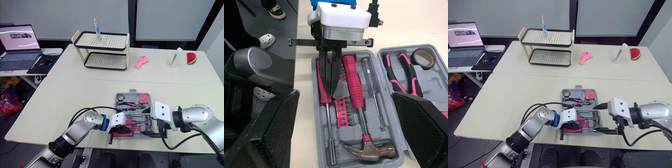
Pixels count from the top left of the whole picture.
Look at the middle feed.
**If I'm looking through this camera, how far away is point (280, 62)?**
about 0.379 m

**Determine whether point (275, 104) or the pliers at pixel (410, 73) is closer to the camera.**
point (275, 104)

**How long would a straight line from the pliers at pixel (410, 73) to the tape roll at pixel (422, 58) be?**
about 0.052 m

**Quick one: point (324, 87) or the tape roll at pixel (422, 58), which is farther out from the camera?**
the tape roll at pixel (422, 58)

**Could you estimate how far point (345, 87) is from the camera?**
about 0.229 m

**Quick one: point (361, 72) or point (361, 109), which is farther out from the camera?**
point (361, 72)

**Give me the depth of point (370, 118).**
about 0.208 m

